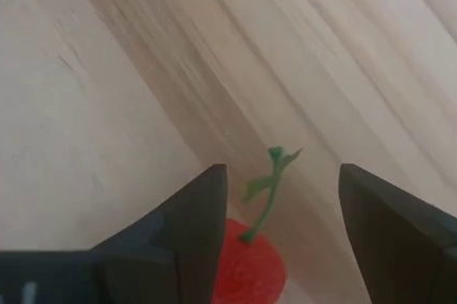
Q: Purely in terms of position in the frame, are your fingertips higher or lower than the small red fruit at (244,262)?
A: higher
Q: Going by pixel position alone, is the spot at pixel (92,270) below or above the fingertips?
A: below
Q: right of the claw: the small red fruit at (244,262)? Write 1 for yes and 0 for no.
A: 0
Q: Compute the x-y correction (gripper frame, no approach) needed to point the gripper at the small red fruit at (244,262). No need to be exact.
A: left 1 cm and down 5 cm
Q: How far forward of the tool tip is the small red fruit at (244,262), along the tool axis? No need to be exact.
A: 1 cm
